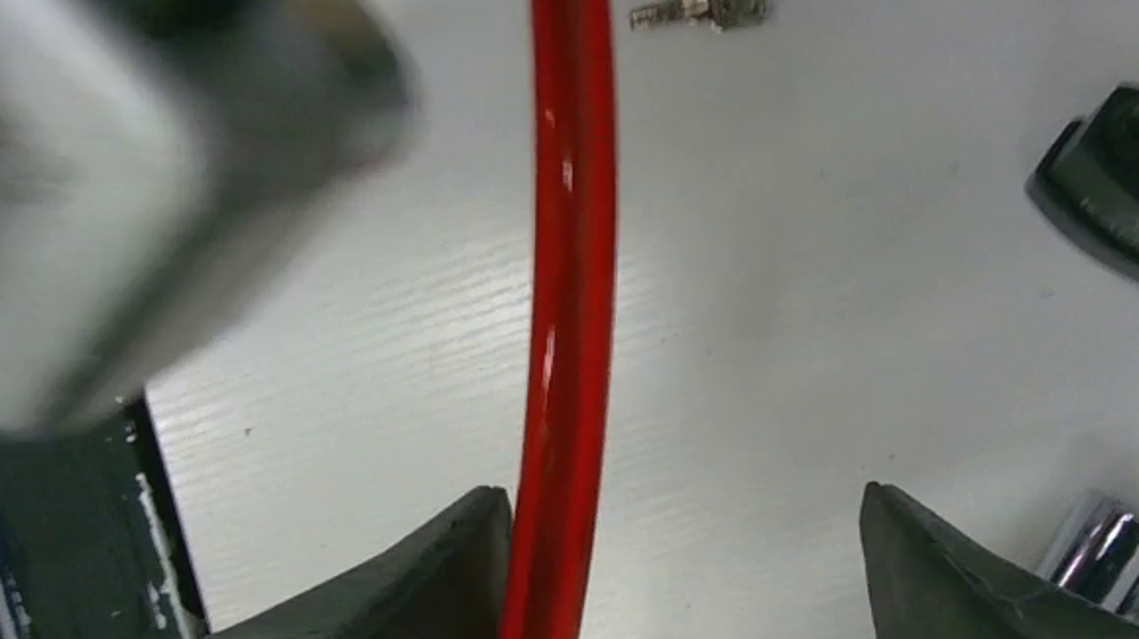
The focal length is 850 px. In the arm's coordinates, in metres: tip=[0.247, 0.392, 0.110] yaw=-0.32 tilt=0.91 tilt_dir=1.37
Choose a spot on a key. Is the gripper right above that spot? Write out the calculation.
Key: at (726, 4)
Where the gripper would land: (741, 466)
Error right in the picture ≈ -0.005 m
Error up in the picture ≈ 0.134 m
Picture right, in the arm's axes = (cos(yaw), sin(yaw)) = (cos(-0.32), sin(-0.32)) = (0.949, -0.315)
Picture up, in the arm's axes = (-sin(yaw), cos(yaw)) = (0.315, 0.949)
Move = error right × picture right + error up × picture up = -0.005 × (0.949, -0.315) + 0.134 × (0.315, 0.949) = (0.037, 0.129) m
New position = tip + move = (0.247, 0.392) + (0.037, 0.129) = (0.284, 0.521) m
Distance to move = √(0.037² + 0.129²) = 0.134 m
Lined up (within 0.02 m)? 0.134 ≥ 0.02, so no
